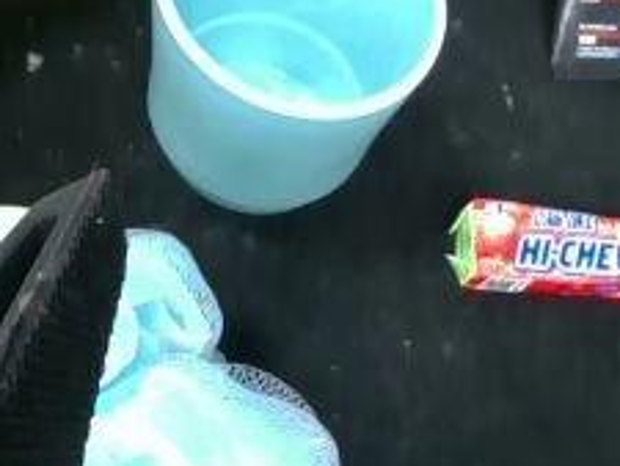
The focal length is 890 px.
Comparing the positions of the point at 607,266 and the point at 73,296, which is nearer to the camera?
the point at 73,296

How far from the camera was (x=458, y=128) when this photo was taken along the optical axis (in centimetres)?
33.9

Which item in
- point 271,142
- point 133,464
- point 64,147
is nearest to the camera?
point 133,464

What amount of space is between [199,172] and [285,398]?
97 millimetres

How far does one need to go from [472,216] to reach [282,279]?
6.9 cm

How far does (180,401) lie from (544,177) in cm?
19.7

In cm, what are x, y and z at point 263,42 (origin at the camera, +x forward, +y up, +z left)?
(30.7, 6.5, 1.5)

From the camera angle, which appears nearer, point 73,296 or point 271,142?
point 73,296

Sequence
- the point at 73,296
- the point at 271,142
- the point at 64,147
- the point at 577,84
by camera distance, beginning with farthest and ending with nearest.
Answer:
the point at 577,84
the point at 64,147
the point at 271,142
the point at 73,296

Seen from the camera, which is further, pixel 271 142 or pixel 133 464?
pixel 271 142

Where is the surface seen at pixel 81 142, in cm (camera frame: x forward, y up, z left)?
(30.5, 3.1, 7.6)

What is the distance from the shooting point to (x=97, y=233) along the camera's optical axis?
0.111 m

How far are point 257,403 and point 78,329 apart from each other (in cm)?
10.3

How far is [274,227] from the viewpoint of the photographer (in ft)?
1.014

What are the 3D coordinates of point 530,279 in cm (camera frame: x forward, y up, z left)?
(30.8, -1.6, -7.8)

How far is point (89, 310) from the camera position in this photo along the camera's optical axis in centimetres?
11.0

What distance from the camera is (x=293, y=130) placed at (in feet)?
0.769

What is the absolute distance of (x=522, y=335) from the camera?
1.030 ft

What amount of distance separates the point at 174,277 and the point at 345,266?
0.100 metres

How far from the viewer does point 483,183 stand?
13.10 inches

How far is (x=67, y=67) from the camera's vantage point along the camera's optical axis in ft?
1.028

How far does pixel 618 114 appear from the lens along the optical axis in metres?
0.357

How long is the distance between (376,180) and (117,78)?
0.321ft
